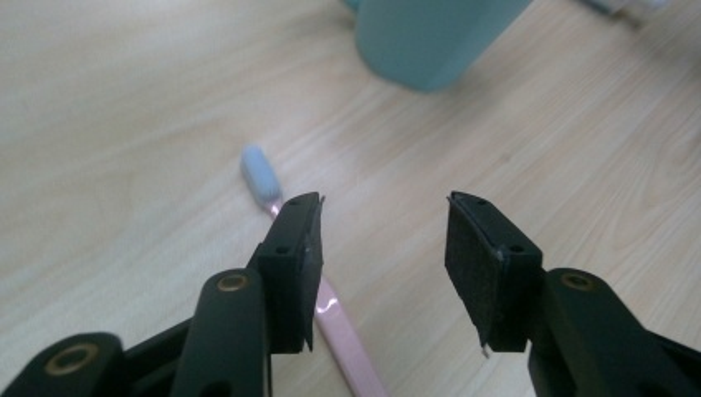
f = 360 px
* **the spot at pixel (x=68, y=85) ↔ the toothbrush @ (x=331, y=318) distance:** 16.2 cm
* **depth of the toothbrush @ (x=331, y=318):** 15.8 cm
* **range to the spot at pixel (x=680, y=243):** 22.0 cm
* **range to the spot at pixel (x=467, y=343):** 16.8 cm
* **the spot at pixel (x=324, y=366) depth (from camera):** 15.1 cm
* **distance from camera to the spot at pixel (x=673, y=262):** 21.4 cm
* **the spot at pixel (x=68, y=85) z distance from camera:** 16.6 cm
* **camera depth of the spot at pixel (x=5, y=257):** 13.8 cm
